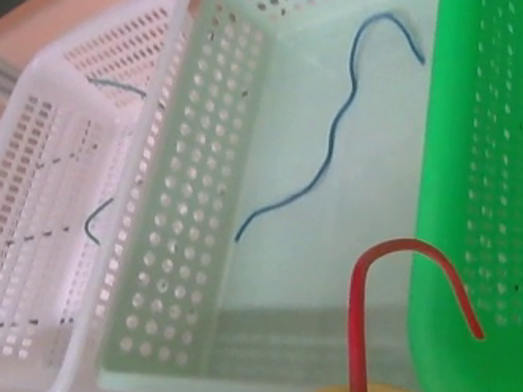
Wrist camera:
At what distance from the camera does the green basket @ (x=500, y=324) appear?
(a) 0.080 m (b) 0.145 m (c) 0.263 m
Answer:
c
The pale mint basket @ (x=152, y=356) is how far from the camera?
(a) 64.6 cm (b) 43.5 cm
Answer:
b
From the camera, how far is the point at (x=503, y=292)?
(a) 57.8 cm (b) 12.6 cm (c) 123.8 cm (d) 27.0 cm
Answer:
d
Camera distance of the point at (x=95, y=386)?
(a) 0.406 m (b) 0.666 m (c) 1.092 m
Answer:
a
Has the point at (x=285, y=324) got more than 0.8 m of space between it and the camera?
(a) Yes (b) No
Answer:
b
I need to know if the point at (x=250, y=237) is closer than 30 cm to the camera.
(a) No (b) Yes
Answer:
a
